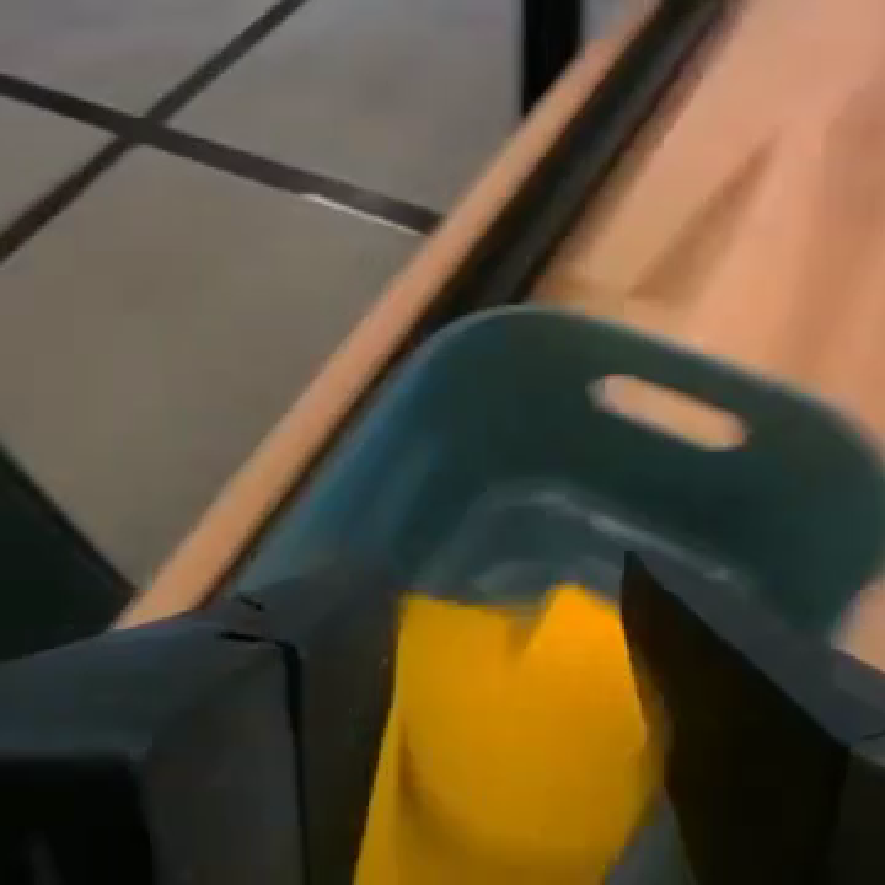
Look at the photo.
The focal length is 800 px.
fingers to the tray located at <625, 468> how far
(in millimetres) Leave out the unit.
98

